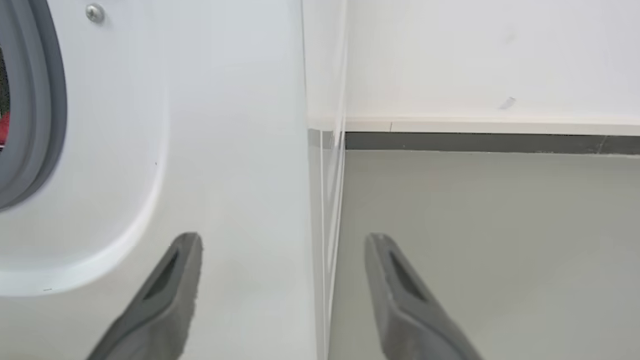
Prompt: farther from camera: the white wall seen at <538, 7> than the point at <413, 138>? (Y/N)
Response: N

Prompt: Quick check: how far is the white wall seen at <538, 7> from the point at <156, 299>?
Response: approximately 80cm

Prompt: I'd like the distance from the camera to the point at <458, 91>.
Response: approximately 82cm

